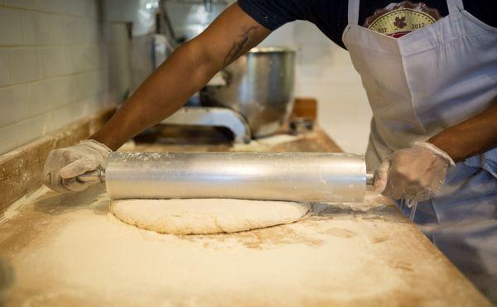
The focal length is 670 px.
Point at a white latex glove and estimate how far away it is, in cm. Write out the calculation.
Location: (413, 172)
Edges: (374, 188), (451, 158)
Size in pixels = sqrt((451 - 374)**2 + (188 - 158)**2) = 83 px
True size ~ 12.0 cm
Depth = focal length * true size / size in pixels = 670 * 12.0 / 83 = 96.9 cm
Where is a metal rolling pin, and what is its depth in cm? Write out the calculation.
Location: (234, 177)
Edges: (78, 177), (371, 177)
Size in pixels = 371 - 78 = 293 px
True size ~ 43.5 cm
Depth = focal length * true size / size in pixels = 670 * 43.5 / 293 = 99.5 cm
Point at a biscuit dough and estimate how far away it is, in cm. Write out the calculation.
Location: (206, 215)
Edges: (113, 213), (307, 210)
Size in pixels = sqrt((307 - 113)**2 + (213 - 210)**2) = 194 px
True size ~ 28.1 cm
Depth = focal length * true size / size in pixels = 670 * 28.1 / 194 = 97.0 cm
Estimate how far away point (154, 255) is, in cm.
90.4
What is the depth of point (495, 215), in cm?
109.6
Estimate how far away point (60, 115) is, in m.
1.29
